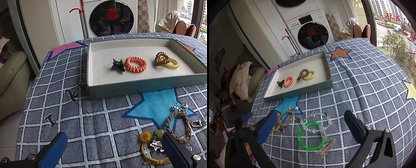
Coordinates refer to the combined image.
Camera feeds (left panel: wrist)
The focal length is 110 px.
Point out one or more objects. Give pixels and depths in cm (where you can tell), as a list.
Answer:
- orange spiral hair tie (135, 64)
- tray (150, 85): 19.0 cm

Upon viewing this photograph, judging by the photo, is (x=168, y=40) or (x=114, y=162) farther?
(x=168, y=40)

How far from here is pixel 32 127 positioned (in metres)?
0.177

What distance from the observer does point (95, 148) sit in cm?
13.8

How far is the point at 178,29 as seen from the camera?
28.38 inches

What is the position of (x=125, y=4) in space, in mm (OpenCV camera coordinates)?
(217, -893, 1015)

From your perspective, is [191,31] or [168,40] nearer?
[168,40]

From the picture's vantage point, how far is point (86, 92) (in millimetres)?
220

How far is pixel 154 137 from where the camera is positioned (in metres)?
0.128

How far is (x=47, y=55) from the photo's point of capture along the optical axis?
403mm

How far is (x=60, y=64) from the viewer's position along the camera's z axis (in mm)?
331

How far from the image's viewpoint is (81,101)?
20.4 cm

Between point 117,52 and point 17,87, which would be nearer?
point 117,52

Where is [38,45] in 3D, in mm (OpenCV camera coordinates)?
(-592, -370, 879)

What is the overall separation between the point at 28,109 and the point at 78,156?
0.163 metres

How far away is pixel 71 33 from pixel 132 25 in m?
0.707

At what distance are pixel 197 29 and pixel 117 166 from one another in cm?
136.5

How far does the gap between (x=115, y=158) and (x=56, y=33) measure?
100.9cm
